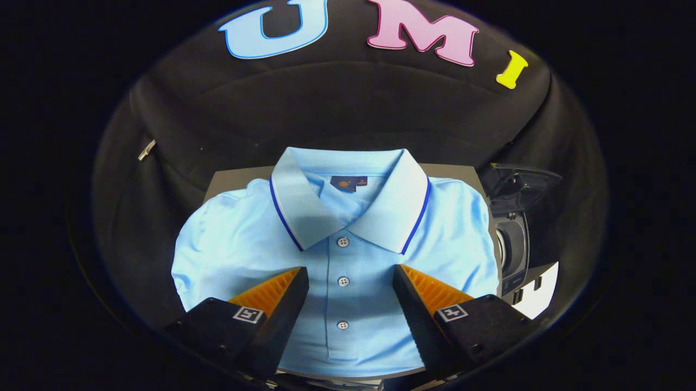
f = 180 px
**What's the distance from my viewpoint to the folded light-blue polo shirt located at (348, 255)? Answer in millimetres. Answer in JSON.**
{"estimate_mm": 144}

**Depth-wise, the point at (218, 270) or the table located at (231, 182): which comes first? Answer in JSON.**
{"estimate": "point at (218, 270)"}

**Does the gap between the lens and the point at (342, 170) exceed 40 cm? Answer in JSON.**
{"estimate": false}

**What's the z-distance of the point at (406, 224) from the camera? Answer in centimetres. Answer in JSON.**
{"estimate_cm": 15.1}

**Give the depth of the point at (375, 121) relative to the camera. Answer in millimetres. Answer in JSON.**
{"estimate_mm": 610}

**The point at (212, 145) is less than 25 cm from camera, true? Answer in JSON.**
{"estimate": false}

